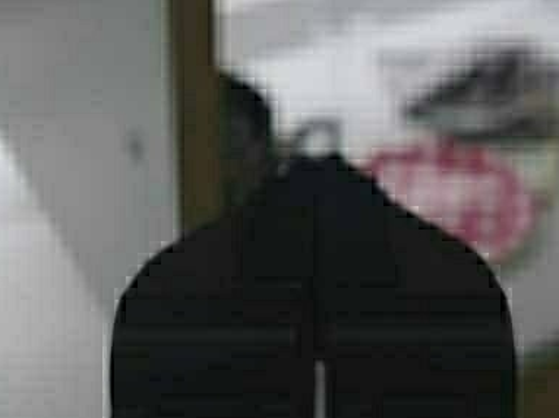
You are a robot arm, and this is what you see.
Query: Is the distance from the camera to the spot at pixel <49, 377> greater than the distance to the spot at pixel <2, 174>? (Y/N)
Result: N
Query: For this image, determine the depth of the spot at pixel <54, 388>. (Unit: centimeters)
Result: 82 cm
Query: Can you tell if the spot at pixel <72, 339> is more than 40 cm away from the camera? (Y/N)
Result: Y
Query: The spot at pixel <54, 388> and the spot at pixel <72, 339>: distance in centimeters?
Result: 5 cm
